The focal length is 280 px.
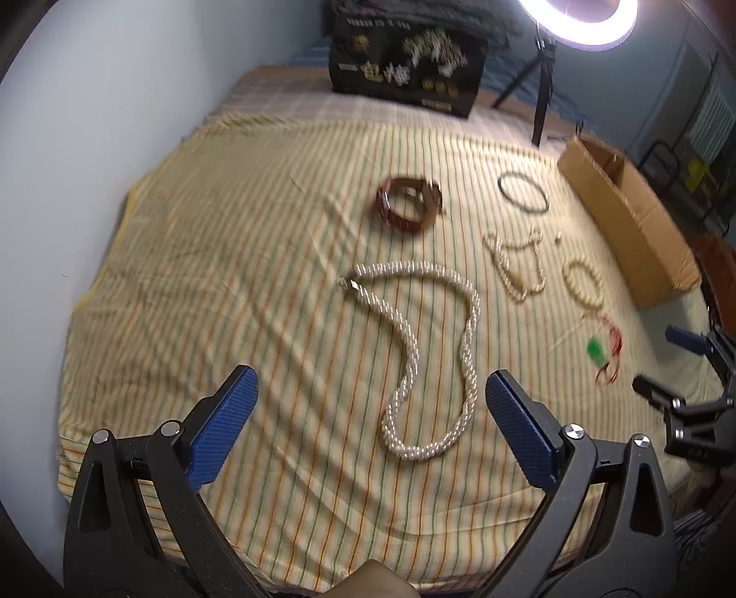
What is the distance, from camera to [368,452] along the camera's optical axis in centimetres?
15.5

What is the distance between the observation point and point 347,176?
0.872 ft

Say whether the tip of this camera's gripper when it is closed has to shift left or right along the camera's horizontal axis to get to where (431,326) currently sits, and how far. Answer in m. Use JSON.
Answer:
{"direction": "right", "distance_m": 0.045}

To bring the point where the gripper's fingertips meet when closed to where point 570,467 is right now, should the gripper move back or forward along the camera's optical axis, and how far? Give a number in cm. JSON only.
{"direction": "back", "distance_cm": 8.4}

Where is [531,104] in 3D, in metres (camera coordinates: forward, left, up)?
(0.531, -0.425, 0.487)

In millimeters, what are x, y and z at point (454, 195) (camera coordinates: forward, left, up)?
(270, -88, 97)

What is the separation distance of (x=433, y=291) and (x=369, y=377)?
3.20 inches

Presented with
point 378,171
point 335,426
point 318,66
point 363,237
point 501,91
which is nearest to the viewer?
point 335,426

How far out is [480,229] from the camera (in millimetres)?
249

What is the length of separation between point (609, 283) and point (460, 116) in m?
0.33

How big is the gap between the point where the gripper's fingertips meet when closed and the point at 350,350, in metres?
0.06

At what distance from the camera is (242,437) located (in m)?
0.15

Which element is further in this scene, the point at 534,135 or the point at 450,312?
the point at 534,135

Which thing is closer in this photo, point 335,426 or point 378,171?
point 335,426

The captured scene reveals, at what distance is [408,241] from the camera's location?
23.2 cm

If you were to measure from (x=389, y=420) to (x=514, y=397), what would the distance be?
99 mm

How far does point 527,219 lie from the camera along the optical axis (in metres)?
0.27

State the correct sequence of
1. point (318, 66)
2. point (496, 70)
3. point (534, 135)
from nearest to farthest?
point (534, 135)
point (318, 66)
point (496, 70)

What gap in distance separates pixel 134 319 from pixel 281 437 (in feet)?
0.52

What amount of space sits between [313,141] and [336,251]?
163mm

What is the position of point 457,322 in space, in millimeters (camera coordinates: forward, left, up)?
(204, -66, -24)

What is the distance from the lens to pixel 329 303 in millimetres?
201

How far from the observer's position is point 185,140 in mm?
284

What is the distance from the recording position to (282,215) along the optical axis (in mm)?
235

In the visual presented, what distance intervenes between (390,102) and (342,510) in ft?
1.61

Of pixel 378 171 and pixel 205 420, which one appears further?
pixel 378 171

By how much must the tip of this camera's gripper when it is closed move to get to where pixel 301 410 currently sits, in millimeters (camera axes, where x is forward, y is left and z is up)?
(33, 42, -41)
